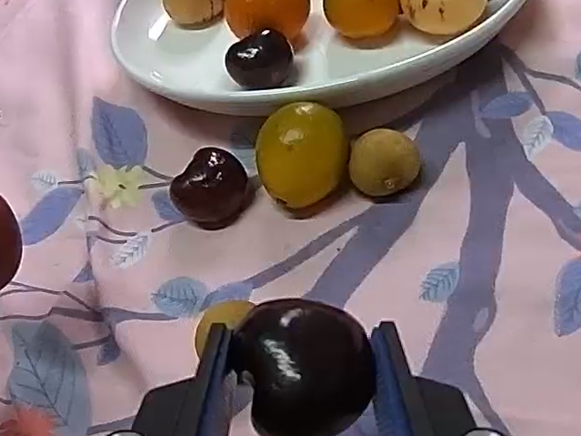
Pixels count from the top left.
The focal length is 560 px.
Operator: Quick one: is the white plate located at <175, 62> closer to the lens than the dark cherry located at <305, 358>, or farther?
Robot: farther
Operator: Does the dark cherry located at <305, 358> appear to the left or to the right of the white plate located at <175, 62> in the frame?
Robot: right
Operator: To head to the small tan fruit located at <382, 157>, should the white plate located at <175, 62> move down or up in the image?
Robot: down
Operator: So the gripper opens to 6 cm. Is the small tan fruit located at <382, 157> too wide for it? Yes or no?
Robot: No.
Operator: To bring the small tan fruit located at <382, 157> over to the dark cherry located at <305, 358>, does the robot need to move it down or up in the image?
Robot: down
